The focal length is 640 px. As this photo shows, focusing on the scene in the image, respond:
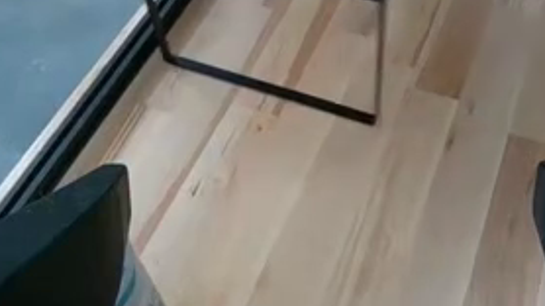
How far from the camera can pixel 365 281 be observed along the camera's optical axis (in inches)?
17.58

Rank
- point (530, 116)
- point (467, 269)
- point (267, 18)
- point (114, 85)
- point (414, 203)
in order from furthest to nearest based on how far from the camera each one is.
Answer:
point (267, 18), point (114, 85), point (530, 116), point (414, 203), point (467, 269)

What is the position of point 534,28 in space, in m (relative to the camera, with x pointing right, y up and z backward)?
(0.235, 0.112, -0.558)

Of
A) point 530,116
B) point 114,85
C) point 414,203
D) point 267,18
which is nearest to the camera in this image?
point 414,203

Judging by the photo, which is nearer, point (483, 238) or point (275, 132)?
point (483, 238)

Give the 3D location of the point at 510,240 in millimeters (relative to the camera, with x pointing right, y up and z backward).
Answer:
(168, -60, -453)

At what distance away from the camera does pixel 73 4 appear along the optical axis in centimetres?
186.9

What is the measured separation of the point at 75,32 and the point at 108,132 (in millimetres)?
1379

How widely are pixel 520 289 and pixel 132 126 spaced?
32.3 cm

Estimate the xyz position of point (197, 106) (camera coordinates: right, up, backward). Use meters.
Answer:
(-0.064, 0.040, -0.541)

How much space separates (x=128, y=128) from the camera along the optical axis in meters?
0.535

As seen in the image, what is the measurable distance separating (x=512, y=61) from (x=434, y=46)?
6.8cm

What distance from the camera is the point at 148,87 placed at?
55.8 centimetres

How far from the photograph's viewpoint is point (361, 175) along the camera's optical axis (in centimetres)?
49.2

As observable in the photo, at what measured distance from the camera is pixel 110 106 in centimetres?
54.7

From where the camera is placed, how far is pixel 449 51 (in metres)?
0.551

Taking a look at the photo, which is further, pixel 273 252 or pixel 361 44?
pixel 361 44

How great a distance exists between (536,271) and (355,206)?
0.130 metres

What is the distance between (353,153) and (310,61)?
103 mm

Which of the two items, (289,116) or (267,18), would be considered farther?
(267,18)

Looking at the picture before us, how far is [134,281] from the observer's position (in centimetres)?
32.6

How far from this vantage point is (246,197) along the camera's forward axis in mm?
491

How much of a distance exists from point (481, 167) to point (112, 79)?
1.030 feet
